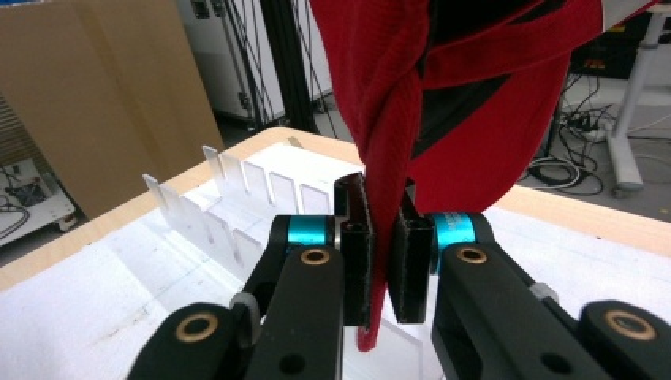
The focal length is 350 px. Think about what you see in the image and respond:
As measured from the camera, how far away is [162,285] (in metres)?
0.292

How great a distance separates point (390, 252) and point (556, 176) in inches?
62.59

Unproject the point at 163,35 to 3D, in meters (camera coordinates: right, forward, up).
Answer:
(-0.773, 1.540, 0.693)

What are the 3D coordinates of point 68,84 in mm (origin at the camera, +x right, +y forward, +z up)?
(-1055, 1351, 414)

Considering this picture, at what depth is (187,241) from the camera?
337 millimetres

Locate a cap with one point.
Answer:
(475, 119)

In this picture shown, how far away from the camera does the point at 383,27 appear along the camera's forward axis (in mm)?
70

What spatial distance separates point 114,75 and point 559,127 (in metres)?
2.016

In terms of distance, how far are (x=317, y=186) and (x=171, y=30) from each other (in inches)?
60.71

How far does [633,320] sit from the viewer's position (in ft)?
0.174

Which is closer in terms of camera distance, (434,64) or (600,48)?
(434,64)

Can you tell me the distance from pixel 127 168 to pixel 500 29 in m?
1.810

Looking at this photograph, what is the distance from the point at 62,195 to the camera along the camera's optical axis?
168.6 cm

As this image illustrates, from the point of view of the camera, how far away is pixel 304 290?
0.060 meters

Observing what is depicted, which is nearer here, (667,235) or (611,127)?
(667,235)

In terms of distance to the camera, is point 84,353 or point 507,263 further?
point 84,353

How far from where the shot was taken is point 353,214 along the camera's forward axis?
89 millimetres

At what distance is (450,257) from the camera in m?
0.071
